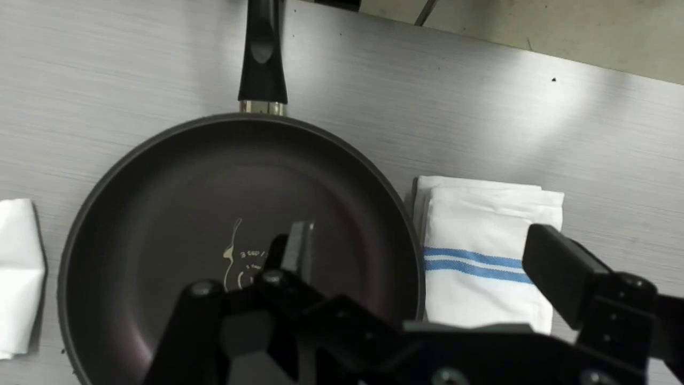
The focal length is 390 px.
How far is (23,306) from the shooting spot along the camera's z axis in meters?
0.362

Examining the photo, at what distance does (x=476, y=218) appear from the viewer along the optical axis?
1.343 feet

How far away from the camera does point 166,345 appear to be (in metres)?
0.086

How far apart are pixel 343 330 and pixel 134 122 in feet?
1.238

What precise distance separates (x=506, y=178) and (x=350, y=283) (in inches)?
7.88

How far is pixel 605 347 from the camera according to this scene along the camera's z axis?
0.084 meters

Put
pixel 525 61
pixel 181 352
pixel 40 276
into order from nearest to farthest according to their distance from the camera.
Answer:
pixel 181 352 < pixel 40 276 < pixel 525 61

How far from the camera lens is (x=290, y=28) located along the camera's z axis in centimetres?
39.5

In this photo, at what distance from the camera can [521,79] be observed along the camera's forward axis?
16.31 inches

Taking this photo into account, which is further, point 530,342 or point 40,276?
point 40,276

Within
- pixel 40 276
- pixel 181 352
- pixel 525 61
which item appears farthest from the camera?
pixel 525 61

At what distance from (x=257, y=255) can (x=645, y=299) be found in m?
0.337

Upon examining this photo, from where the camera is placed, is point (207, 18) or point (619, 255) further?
point (619, 255)

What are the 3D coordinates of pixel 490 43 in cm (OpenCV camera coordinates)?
(15.6, -15.8, 41.0)

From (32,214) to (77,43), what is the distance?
0.170 metres

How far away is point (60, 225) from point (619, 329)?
0.450 meters

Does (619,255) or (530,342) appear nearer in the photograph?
(530,342)

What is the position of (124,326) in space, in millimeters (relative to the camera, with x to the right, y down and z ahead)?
(-210, 128, 380)

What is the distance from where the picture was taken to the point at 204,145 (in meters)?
0.368

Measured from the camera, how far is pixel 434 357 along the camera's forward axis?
77 millimetres

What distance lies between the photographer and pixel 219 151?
37.8 cm

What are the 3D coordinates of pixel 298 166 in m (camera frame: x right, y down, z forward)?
(-0.042, -0.028, 0.388)

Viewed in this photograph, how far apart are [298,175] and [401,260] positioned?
13.3cm
